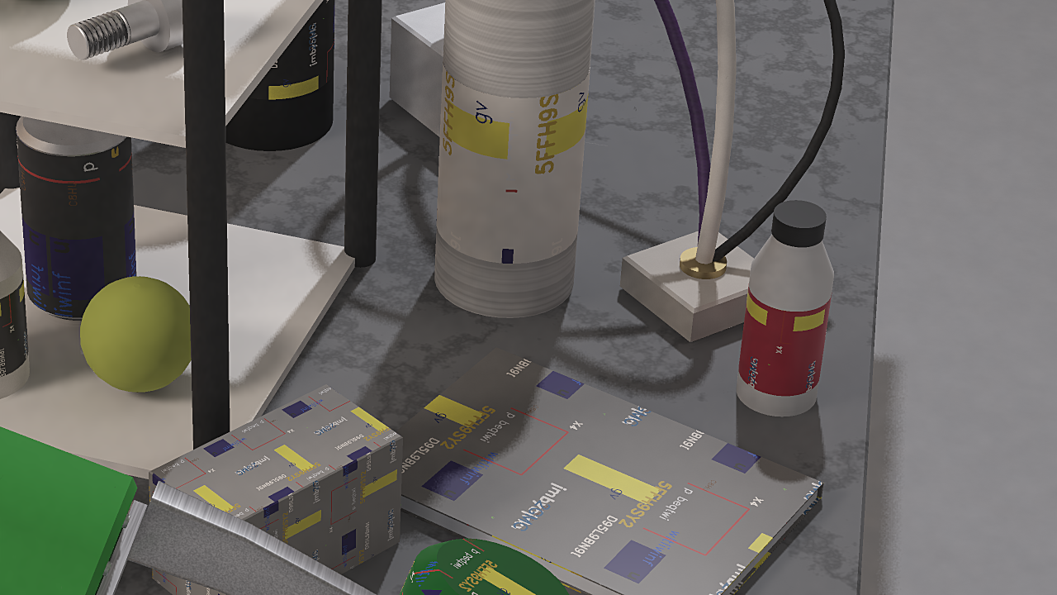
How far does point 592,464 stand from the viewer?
4.695ft

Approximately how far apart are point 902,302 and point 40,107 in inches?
82.46

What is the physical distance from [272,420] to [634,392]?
0.842ft

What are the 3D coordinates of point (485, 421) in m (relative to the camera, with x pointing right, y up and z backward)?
(-0.024, -0.071, -1.460)

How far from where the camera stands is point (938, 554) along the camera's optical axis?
2.844 meters

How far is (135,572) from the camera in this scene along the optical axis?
4.435ft

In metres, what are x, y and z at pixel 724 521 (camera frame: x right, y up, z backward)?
(0.107, -0.123, -1.395)

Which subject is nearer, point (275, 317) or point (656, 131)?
point (275, 317)

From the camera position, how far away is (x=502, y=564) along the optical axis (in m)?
0.878

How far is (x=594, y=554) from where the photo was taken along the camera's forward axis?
1.366 meters

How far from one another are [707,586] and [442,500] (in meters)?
0.156

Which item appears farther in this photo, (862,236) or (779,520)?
(862,236)

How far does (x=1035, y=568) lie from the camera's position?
2.833m

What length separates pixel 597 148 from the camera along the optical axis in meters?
1.746

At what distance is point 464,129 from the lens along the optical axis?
150.7cm

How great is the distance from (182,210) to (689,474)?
41.7 cm

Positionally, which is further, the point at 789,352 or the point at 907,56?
the point at 907,56

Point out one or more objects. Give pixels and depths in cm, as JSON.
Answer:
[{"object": "box", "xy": [300, 481], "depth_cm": 130.7}, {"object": "bolt", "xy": [129, 28], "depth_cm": 133.1}]
